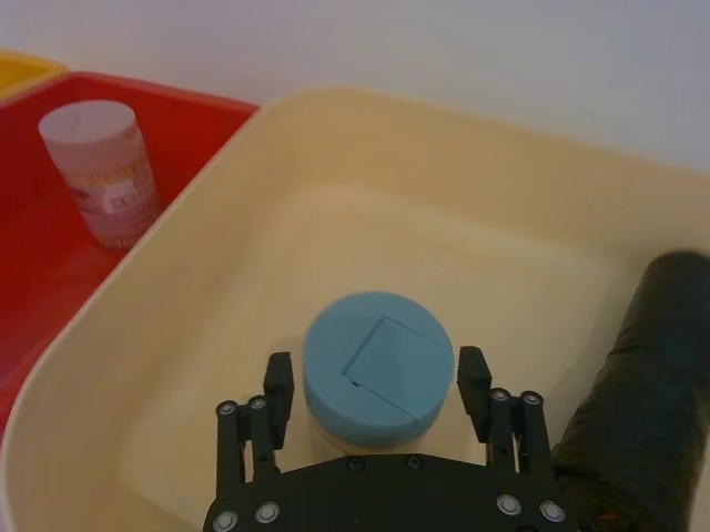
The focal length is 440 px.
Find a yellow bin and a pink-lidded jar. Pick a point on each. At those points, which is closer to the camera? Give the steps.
Yellow bin: at (524, 235), depth: about 29.2 cm
Pink-lidded jar: at (92, 137), depth: about 23.5 cm
Comparison: 23.5 < 29.2
Answer: pink-lidded jar
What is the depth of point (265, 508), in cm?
10.1
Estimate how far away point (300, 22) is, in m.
0.322
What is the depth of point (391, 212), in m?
0.303
